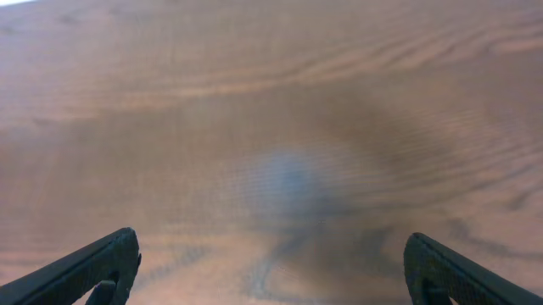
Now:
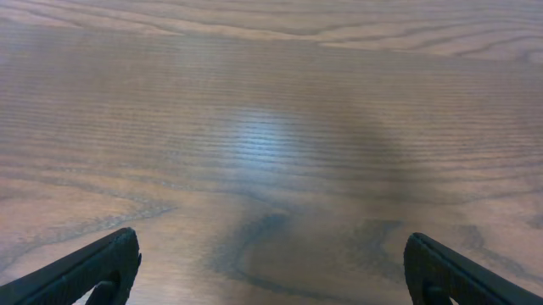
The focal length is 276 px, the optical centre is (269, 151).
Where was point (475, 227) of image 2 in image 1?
[459, 219]
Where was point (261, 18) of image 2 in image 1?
[247, 70]
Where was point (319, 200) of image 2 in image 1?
[321, 221]
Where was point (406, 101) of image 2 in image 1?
[383, 117]
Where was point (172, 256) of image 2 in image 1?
[213, 289]
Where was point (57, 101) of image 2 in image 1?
[101, 181]
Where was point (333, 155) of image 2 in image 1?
[327, 180]
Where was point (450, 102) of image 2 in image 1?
[423, 109]
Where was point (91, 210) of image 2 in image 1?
[145, 264]
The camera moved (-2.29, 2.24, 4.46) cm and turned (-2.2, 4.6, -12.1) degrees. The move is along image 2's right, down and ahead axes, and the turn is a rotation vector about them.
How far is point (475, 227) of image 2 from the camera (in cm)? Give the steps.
Same point in image 1: (459, 219)
Lens distortion: small
Corrected for the turn = (459, 219) rotated by (2.2, -4.6, 12.1) degrees = (410, 239)
Disparity in x = 410 - 475 = -65 px
Pixels from centre = 410 - 269 = 141 px
Depth = (focal length · move right - pixels from centre · move ahead) / disparity = (276 · (-2.29) - 141 · 4.46) / (-65) = (-632.04 - 628.86) / (-65) = -1260.9 / (-65) = 19.4 cm
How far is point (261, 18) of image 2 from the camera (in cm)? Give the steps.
Same point in image 1: (247, 70)
Lens distortion: small
Corrected for the turn = (247, 70) rotated by (2.2, -4.6, 12.1) degrees = (243, 53)
Disparity in y = 53 - 18 = 35 px
Pixels from centre = 53 - 151 = -98 px
Depth = (focal length · move down - pixels from centre · move ahead) / disparity = (276 · 2.24 - (-98) · 4.46) / 35 = (618.24 - (-437.08)) / 35 = 1055.32 / 35 = 30.2 cm
